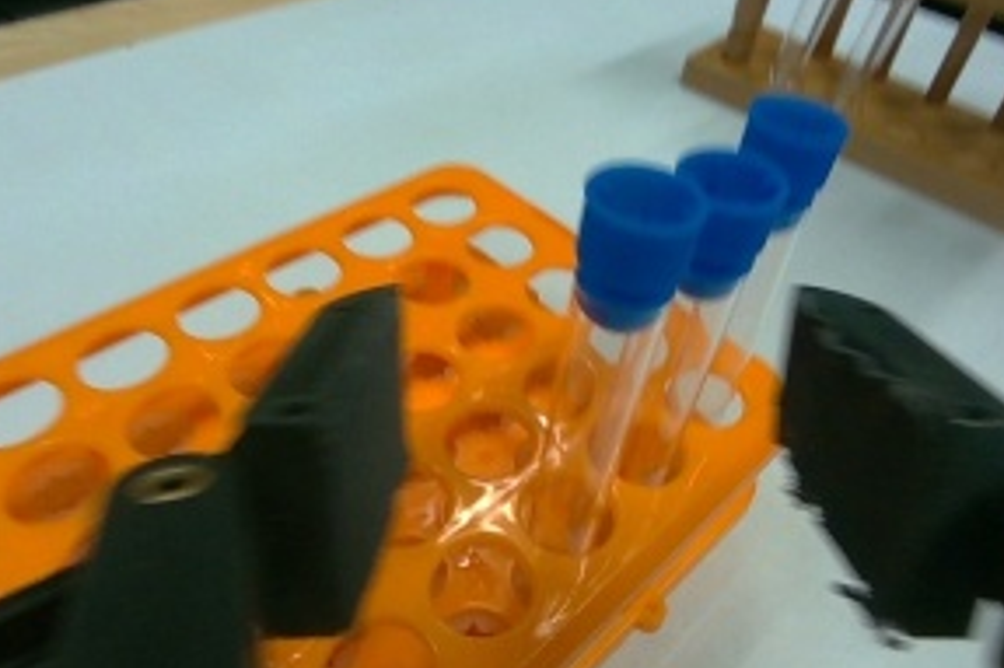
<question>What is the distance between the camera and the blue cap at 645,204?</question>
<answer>About 0.10 m.</answer>
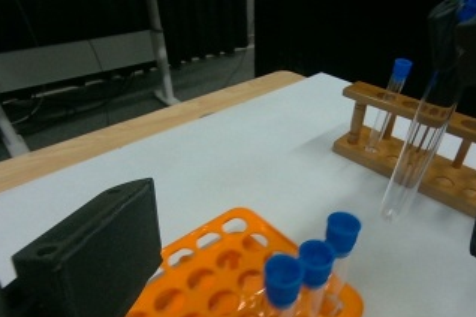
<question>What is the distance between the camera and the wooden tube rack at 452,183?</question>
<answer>About 0.35 m.</answer>
